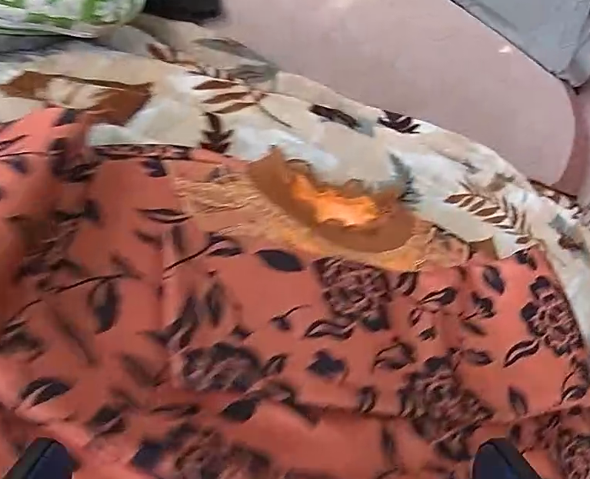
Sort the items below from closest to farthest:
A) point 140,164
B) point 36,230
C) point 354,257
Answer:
point 36,230 → point 140,164 → point 354,257

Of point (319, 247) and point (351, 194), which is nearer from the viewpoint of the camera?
point (319, 247)

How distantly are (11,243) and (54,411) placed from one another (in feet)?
0.271

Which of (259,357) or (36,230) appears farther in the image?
(259,357)

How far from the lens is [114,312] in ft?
0.737

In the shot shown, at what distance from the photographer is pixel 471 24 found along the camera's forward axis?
68.0 centimetres

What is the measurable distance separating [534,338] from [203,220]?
11.25 inches

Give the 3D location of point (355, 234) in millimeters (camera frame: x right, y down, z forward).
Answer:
(51, -5, 393)

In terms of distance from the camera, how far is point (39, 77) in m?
0.350

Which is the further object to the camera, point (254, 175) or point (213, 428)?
point (254, 175)

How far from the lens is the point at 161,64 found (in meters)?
0.470

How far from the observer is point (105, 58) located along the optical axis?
0.439 meters

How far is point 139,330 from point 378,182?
1.091ft

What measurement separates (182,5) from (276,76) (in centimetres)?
14.6

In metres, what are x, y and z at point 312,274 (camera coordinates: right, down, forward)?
(0.012, 0.024, 0.318)

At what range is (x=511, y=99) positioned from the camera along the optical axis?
2.263ft

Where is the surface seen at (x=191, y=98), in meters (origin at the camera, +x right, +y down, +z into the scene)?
(-0.099, -0.141, 0.445)

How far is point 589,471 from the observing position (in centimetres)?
30.8

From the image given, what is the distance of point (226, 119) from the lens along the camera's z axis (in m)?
0.439

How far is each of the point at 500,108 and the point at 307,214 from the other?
1.574 feet

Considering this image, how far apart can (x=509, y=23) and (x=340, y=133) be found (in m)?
0.451

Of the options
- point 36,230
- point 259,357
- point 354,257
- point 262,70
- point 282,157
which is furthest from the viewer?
point 262,70

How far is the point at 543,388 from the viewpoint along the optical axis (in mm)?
333
